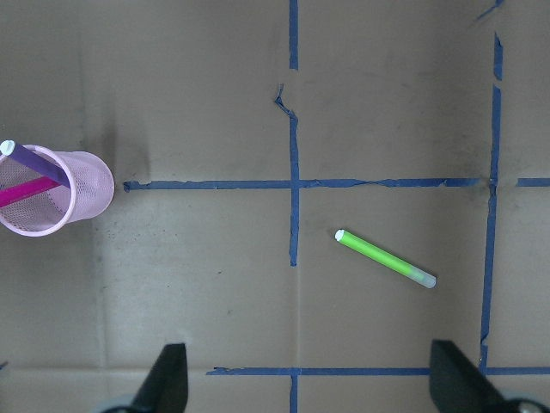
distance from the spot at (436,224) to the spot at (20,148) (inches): 18
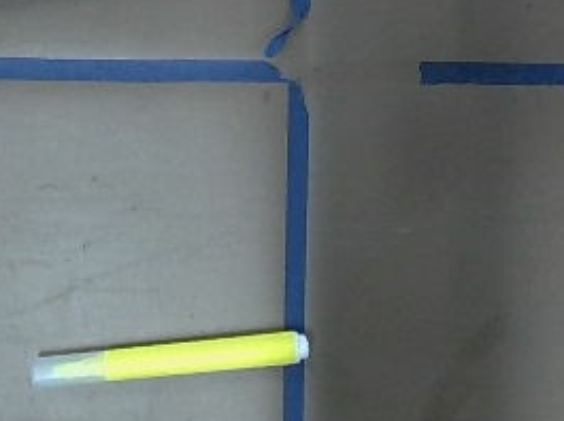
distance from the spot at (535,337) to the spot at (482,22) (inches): 6
